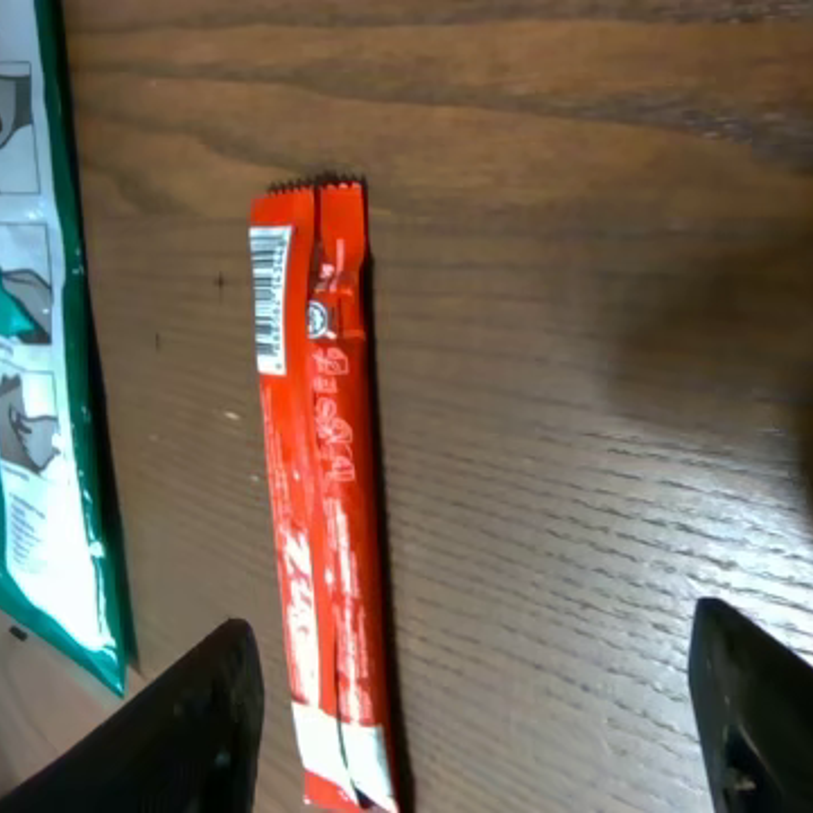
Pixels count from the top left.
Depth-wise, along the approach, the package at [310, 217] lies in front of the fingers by 8.5 cm.
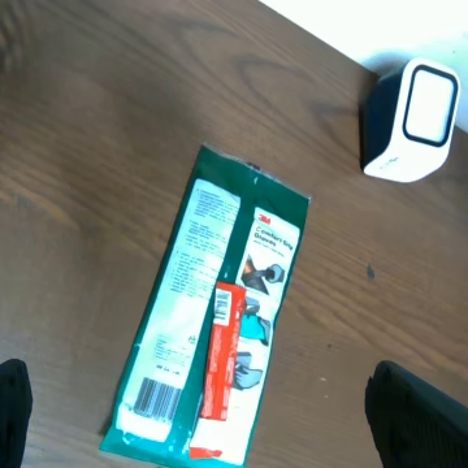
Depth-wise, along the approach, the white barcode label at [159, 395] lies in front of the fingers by 19.7 cm.
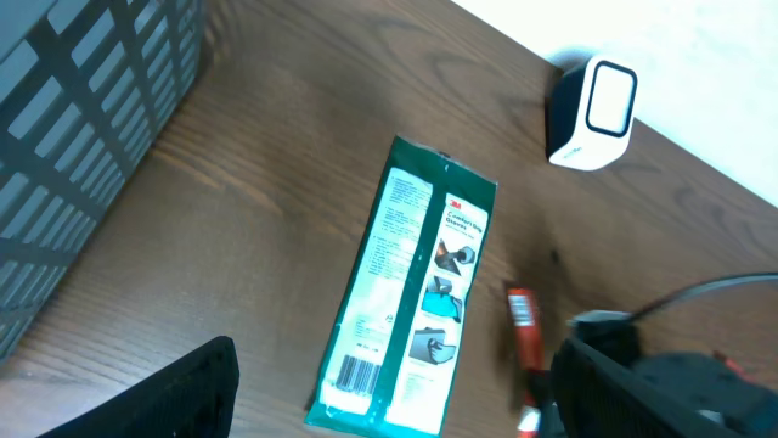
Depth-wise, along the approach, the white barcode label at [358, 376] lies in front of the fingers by 19.4 cm.
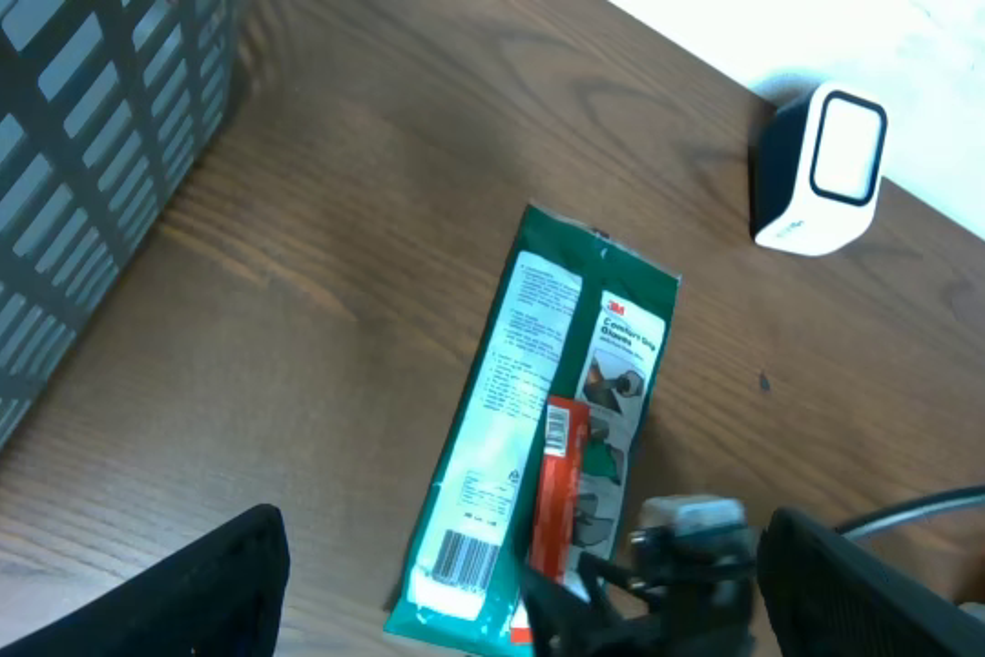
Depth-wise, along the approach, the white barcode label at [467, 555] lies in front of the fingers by 19.7 cm.
